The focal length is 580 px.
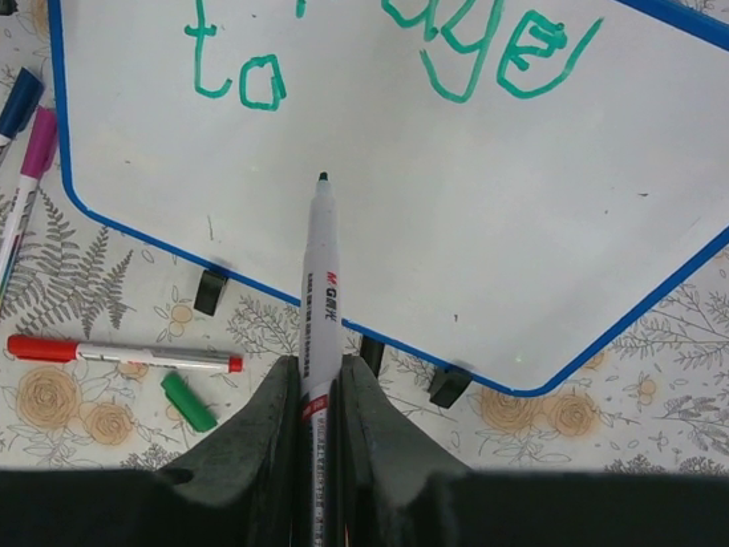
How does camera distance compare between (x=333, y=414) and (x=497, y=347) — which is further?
(x=497, y=347)

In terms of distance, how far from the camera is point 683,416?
380 millimetres

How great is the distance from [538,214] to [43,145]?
0.927ft

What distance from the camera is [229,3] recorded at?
0.726 feet

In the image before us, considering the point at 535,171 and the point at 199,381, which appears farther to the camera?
the point at 199,381

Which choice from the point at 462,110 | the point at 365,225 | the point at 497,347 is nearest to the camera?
the point at 462,110

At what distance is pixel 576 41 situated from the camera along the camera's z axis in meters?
0.20

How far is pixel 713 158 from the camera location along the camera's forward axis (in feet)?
0.73

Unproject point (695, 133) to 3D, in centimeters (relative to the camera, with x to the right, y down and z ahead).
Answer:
(11.9, -5.0, 21.8)

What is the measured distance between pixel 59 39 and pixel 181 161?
0.07 metres

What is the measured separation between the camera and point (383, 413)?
10.2 centimetres

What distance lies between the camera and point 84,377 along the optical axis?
0.34m

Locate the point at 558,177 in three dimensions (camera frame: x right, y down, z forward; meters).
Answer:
(0.078, -0.039, 0.242)

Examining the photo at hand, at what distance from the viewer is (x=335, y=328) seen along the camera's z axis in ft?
0.45

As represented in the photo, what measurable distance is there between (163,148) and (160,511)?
0.27 meters

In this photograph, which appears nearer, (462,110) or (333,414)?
(333,414)

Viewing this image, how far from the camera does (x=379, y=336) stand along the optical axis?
0.34 m

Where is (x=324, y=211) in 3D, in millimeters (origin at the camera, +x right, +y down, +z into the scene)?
(-12, -17, 163)

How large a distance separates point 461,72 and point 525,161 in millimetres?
46

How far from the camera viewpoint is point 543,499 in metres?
0.03

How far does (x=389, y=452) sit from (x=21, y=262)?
0.33 m

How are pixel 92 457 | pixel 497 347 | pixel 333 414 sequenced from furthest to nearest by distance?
pixel 92 457, pixel 497 347, pixel 333 414

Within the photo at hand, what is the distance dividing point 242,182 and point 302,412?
0.18 m
